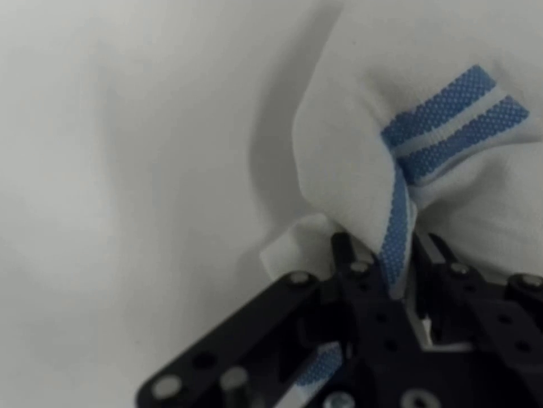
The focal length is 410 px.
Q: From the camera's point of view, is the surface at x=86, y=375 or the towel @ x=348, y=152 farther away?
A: The surface at x=86, y=375.
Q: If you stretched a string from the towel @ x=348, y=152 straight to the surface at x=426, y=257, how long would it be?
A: 4.9cm.
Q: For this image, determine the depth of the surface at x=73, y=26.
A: 16.7cm.
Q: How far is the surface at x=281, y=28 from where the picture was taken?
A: 15.9cm.
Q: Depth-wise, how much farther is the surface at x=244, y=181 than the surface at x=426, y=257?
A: 3.9cm.
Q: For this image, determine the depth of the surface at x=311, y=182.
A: 16.6cm.
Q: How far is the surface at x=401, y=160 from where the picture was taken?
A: 15.7cm.
